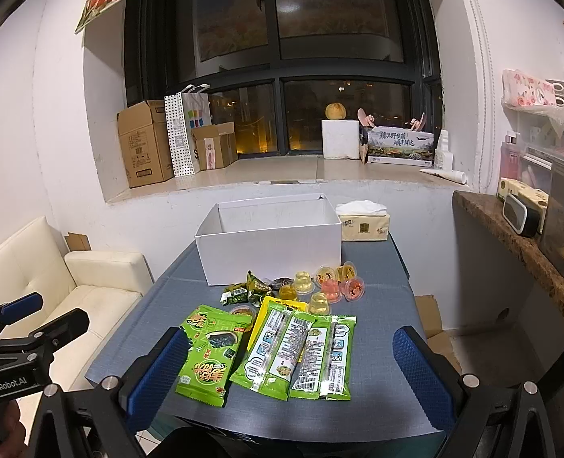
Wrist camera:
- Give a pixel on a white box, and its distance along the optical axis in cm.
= [268, 242], 46.2 cm
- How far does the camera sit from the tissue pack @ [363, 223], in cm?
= 60.0
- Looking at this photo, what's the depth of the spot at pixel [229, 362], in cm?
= 29.8
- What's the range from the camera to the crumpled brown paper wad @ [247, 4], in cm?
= No crumpled brown paper wad in view
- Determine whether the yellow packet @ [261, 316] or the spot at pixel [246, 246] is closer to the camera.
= yellow packet @ [261, 316]
